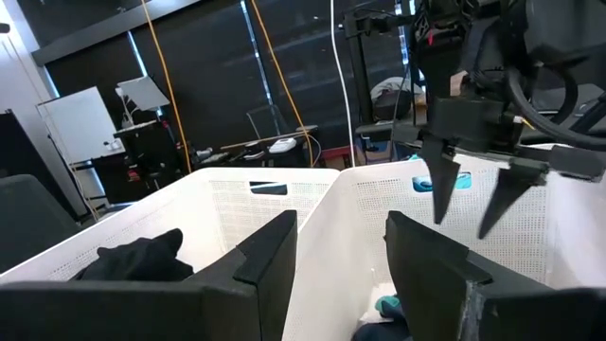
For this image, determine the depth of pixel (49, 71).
12.2 ft
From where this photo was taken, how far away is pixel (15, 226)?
4.3 ft
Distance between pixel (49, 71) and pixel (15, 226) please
11.2 ft
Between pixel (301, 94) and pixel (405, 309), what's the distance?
10.7 ft
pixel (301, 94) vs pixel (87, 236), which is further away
Pixel (301, 94)
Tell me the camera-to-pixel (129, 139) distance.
8.0 ft
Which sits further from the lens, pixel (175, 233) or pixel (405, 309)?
Pixel (175, 233)
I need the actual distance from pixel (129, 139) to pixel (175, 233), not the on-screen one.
7.9 ft
